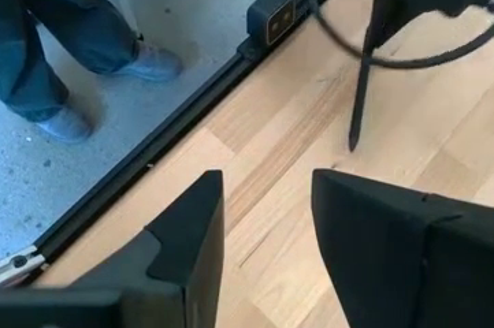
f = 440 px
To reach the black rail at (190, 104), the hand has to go left.
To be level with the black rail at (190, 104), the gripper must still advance 33.0 centimetres.
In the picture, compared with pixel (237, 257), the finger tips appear higher.
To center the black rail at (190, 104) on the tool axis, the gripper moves 5.0 centimetres left and 9.5 centimetres down.
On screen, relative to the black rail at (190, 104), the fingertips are lower.
